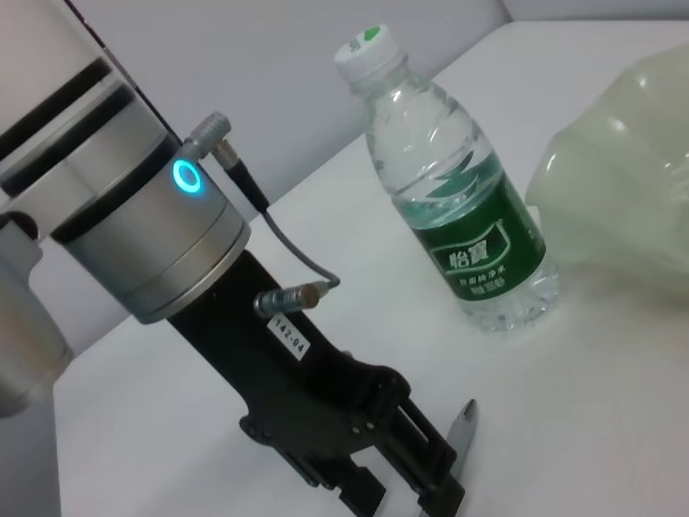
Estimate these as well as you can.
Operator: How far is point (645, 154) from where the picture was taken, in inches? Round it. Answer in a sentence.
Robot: Point (645, 154) is at a depth of 18 inches.
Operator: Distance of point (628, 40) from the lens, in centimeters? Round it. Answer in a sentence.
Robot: In camera coordinates, point (628, 40) has a depth of 65 centimeters.
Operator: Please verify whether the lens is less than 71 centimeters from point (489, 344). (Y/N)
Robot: Y
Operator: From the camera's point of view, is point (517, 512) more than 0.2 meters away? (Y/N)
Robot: Y
